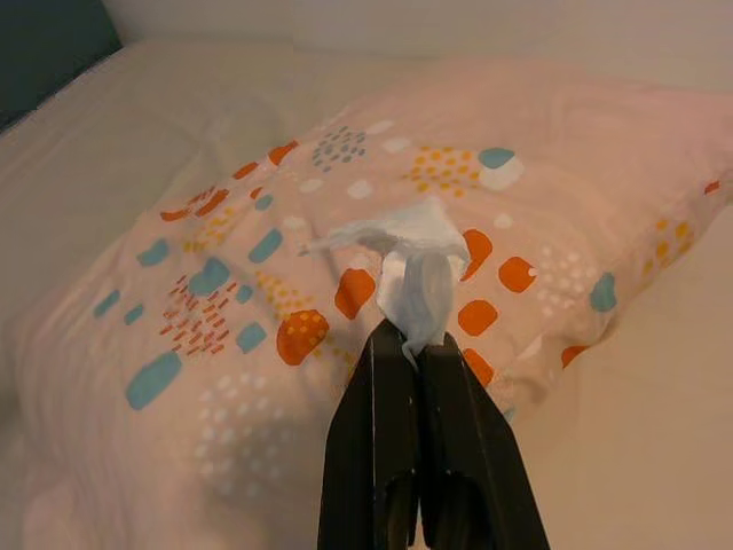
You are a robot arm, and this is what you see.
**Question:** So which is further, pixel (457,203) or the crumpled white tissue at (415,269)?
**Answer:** pixel (457,203)

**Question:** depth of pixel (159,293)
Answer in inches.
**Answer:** approx. 12.7 inches

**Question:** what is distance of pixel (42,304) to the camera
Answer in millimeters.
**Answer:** approx. 364 millimeters

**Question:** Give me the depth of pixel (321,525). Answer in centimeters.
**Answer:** approx. 6.2 centimeters

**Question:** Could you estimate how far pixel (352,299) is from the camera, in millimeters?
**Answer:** approx. 280 millimeters

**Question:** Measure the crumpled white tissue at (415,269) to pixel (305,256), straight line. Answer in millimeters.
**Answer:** approx. 218 millimeters

